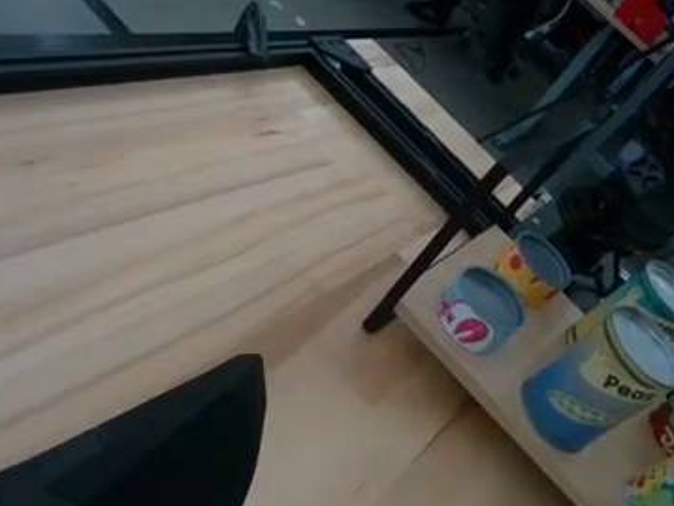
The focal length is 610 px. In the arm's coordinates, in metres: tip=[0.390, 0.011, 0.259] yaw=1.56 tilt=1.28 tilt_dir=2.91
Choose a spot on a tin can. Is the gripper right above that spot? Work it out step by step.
Tin can: at (531, 266)
Going straight down, the gripper lands: below the image
Error right in the image ≈ 0.214 m
Error up in the image ≈ 0.351 m
Image right, in the arm's axes = (cos(yaw), sin(yaw)) = (cos(1.56), sin(1.56)) = (0.011, 1.000)
Image up, in the arm's axes = (-sin(yaw), cos(yaw)) = (-1.000, 0.011)
Move = error right × image right + error up × image up = 0.214 × (0.011, 1.000) + 0.351 × (-1.000, 0.011) = (-0.349, 0.218) m
Goal = tip + move = (0.390, 0.011) + (-0.349, 0.218) = (0.041, 0.229) m
Length of the move = √((-0.349)² + 0.218²) = 0.411 m
Lined up (within 0.02 m)? 0.411 ≥ 0.02, so no
